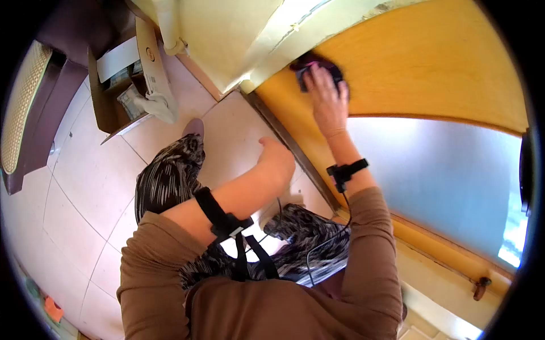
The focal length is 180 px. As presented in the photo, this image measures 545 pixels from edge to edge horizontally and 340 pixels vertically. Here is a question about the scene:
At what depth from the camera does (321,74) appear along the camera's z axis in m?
0.292

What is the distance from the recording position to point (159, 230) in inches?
6.65

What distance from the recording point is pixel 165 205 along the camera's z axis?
0.207 meters

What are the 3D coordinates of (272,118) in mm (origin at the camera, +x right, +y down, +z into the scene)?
(24, -222, 711)

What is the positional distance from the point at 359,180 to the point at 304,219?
1.312ft

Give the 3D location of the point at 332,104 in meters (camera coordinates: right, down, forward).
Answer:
(0.136, -0.139, 0.326)

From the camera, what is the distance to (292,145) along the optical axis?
2.473ft

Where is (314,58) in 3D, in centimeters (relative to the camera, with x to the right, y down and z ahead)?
(9.1, -21.6, 27.5)

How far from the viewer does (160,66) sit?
16.72 inches

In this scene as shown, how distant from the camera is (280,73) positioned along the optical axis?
39.9cm

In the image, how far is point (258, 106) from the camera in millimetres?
686

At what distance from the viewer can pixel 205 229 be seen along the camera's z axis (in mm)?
197

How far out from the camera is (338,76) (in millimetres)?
277
